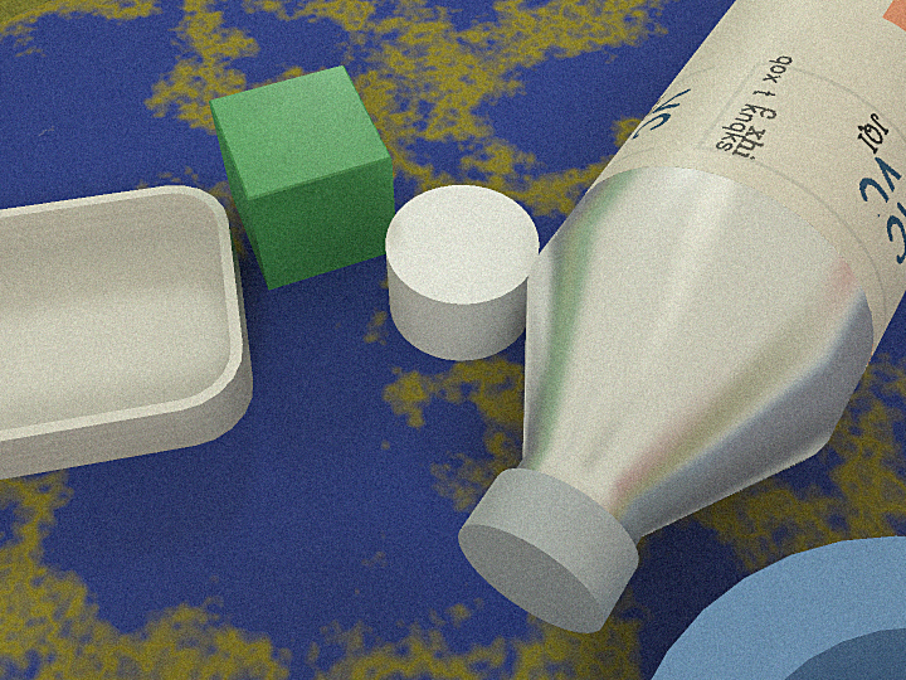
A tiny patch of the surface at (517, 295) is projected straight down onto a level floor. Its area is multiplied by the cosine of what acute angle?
approximately 89°

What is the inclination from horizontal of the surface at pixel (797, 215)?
approximately 17°

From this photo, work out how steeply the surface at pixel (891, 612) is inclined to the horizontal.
approximately 0°

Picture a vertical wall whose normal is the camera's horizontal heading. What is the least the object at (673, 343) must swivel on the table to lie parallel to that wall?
approximately 57°

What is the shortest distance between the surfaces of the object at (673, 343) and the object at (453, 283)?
approximately 0.6 cm

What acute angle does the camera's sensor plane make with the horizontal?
approximately 34°

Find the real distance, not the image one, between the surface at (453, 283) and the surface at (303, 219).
approximately 4.1 cm

